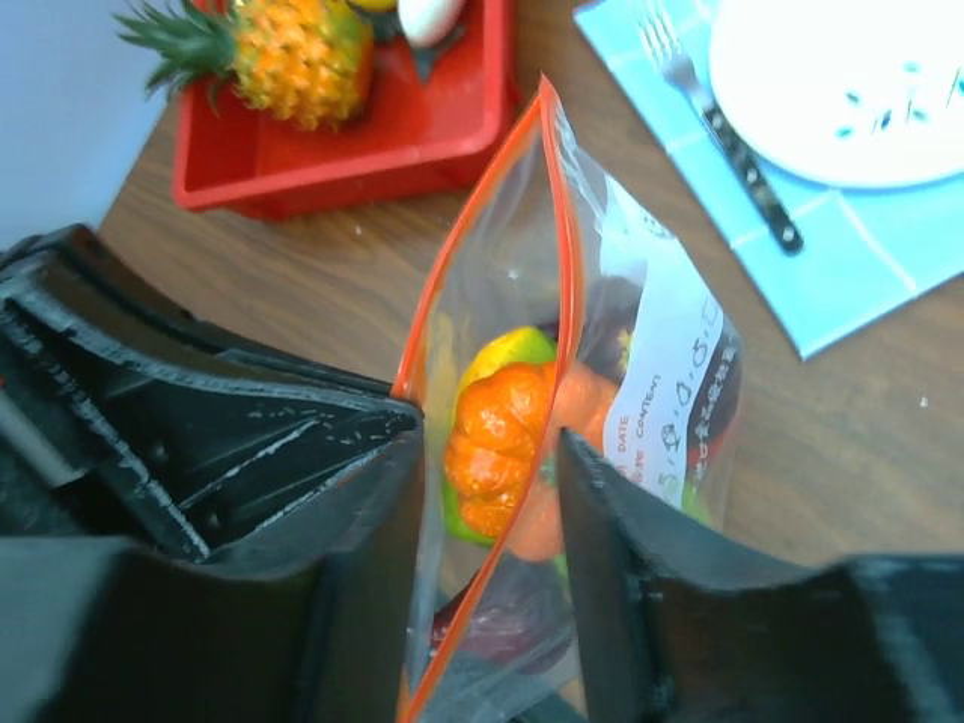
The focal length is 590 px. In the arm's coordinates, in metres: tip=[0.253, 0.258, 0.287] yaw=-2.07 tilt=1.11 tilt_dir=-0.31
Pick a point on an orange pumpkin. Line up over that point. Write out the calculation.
Orange pumpkin: pixel (503, 407)
Where the gripper would land: (640, 471)
Offset right in the image ≈ -0.019 m
Offset up in the image ≈ 0.018 m
Image right, in the arm's axes = (cos(yaw), sin(yaw)) = (cos(-2.07), sin(-2.07)) = (-0.479, -0.878)
Image up, in the arm's axes = (-sin(yaw), cos(yaw)) = (0.878, -0.479)
Move = offset right × image right + offset up × image up = -0.019 × (-0.479, -0.878) + 0.018 × (0.878, -0.479) = (0.025, 0.008) m
Goal = tip + move = (0.253, 0.258) + (0.025, 0.008) = (0.278, 0.266) m
Length of the move = √(0.025² + 0.008²) = 0.026 m
Lined up to begin with (within 0.02 m)? 0.026 ≥ 0.02, so no
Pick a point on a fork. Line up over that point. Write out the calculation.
Fork: pixel (665, 48)
Where the gripper would land: (640, 471)
Offset right in the image ≈ 0.035 m
Offset up in the image ≈ 0.298 m
Image right, in the arm's axes = (cos(yaw), sin(yaw)) = (cos(-2.07), sin(-2.07)) = (-0.479, -0.878)
Image up, in the arm's axes = (-sin(yaw), cos(yaw)) = (0.878, -0.479)
Move = offset right × image right + offset up × image up = 0.035 × (-0.479, -0.878) + 0.298 × (0.878, -0.479) = (0.245, -0.173) m
Goal = tip + move = (0.253, 0.258) + (0.245, -0.173) = (0.498, 0.085) m
Length of the move = √(0.245² + (-0.173)²) = 0.300 m
Lined up to begin with (within 0.02 m)? 0.300 ≥ 0.02, so no
